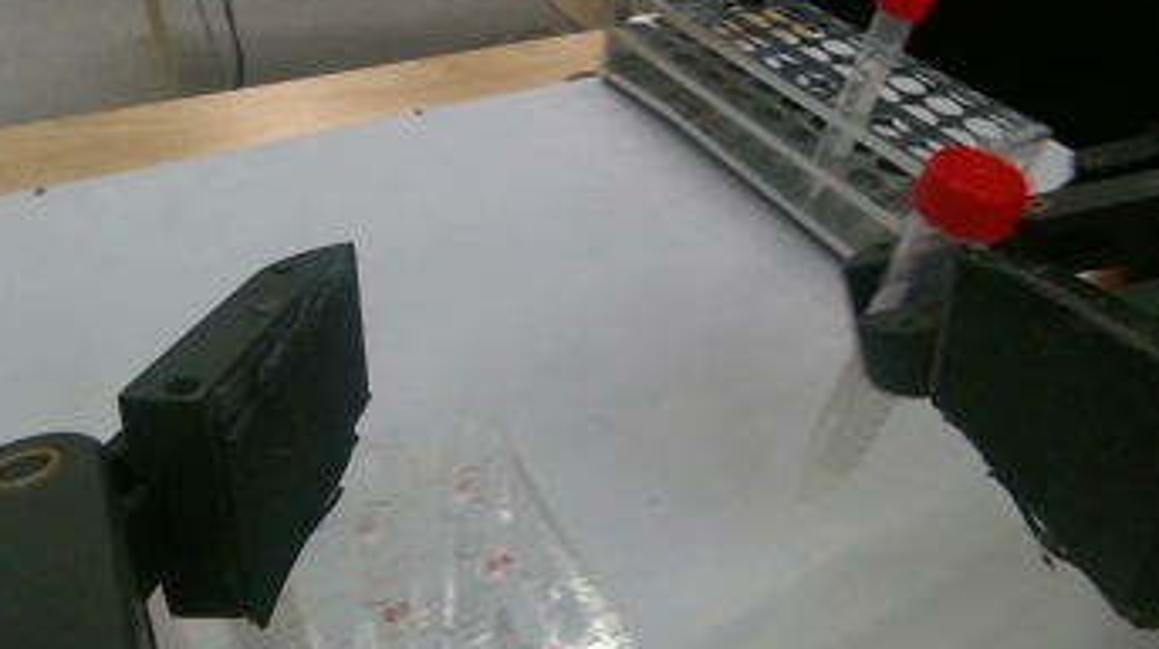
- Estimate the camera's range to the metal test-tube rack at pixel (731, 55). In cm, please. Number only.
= 40.1
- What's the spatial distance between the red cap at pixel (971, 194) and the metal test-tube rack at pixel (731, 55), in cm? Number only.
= 27.6
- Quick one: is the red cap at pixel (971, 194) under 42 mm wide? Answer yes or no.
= yes
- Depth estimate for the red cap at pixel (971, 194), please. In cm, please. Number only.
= 14.5
